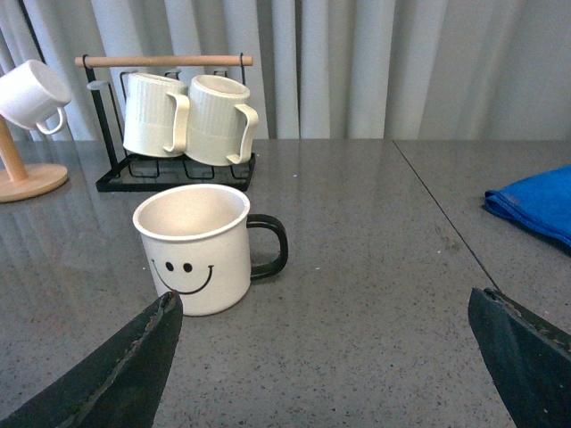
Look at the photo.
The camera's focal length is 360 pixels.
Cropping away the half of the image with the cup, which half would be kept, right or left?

right

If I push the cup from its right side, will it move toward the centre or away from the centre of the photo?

away from the centre

